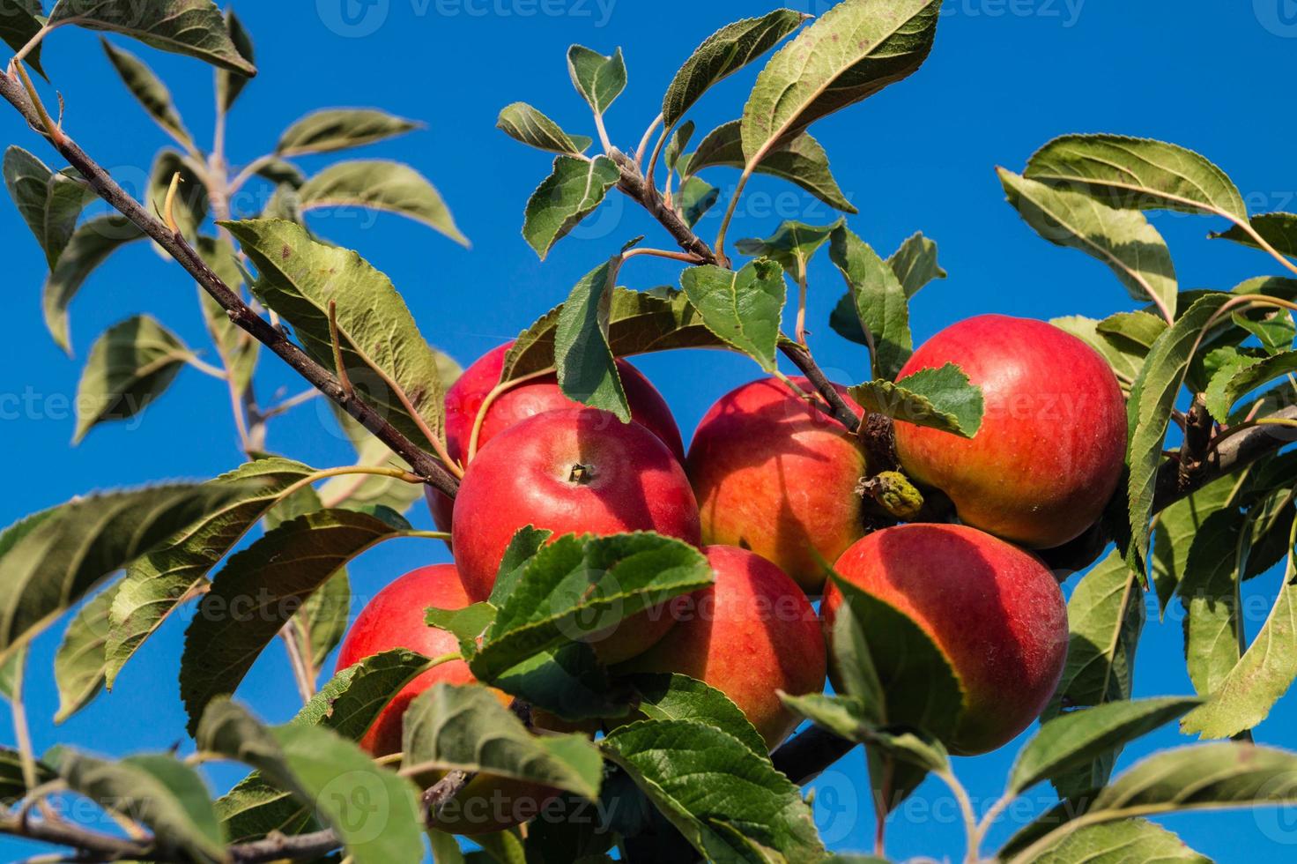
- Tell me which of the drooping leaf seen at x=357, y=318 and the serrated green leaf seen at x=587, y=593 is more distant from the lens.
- the drooping leaf
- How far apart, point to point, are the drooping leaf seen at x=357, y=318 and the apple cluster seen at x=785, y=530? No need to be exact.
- 15cm
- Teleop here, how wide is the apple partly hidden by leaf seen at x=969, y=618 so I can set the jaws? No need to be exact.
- 7cm
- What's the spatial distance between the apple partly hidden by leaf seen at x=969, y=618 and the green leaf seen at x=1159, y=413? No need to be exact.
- 9cm
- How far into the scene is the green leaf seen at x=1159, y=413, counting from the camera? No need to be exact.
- 56cm
